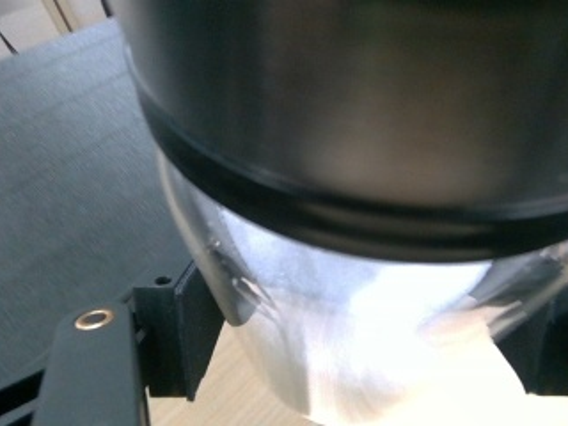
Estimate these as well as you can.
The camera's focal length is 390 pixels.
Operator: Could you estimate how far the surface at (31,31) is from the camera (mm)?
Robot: approximately 1353 mm
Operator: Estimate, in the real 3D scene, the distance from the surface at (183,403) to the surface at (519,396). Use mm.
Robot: approximately 260 mm
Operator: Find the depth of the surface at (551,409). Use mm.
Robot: approximately 270 mm
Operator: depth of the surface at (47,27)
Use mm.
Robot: approximately 1367 mm
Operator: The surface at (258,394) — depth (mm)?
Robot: approximately 308 mm
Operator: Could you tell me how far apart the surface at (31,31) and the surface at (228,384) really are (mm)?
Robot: approximately 1513 mm
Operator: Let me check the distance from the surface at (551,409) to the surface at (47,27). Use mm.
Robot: approximately 1679 mm
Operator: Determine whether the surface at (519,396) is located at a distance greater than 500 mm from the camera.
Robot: no
